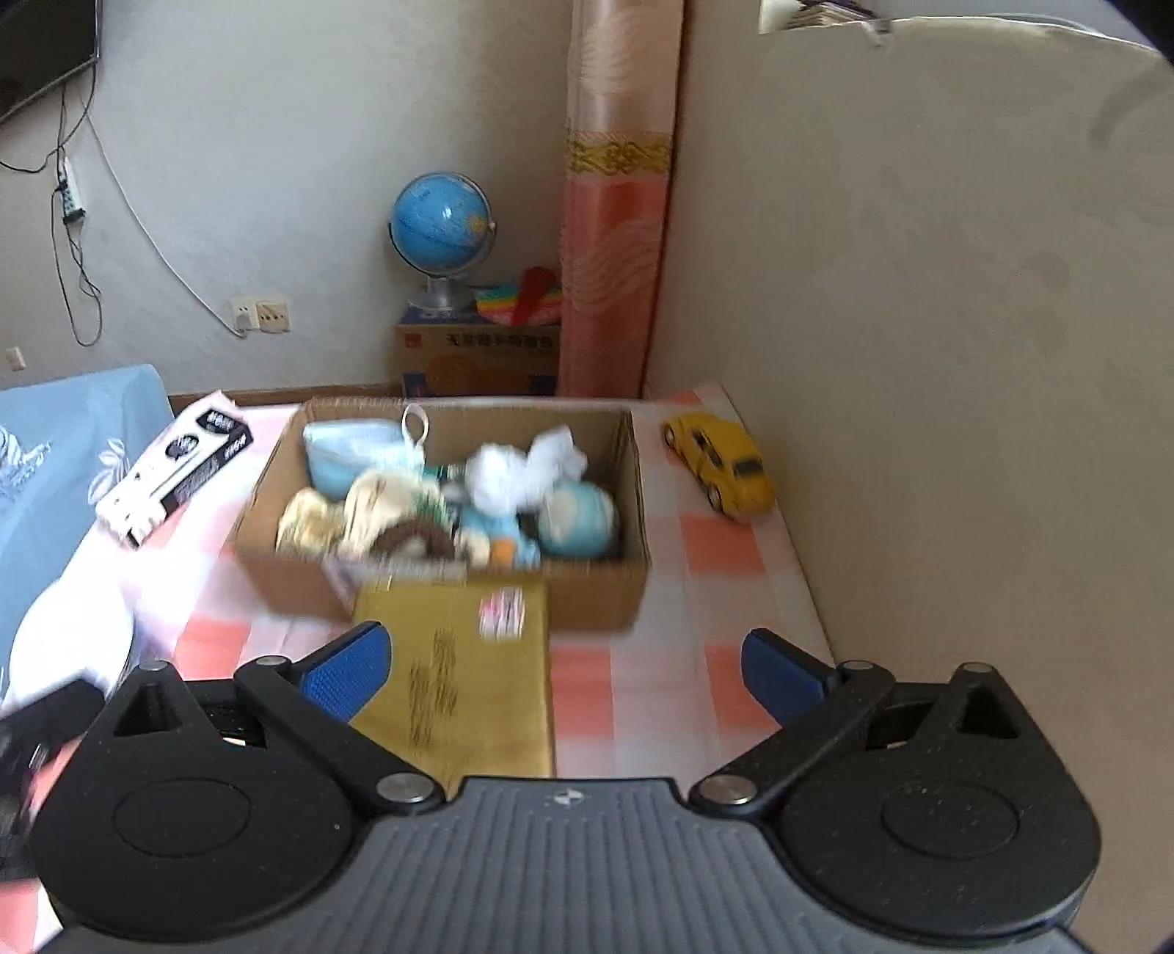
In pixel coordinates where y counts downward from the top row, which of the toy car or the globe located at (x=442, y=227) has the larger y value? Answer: the toy car
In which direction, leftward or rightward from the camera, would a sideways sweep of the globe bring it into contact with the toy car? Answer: rightward
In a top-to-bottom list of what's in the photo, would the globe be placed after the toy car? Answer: no
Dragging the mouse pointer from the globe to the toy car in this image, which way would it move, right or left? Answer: right
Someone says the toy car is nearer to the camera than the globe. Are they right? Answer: yes
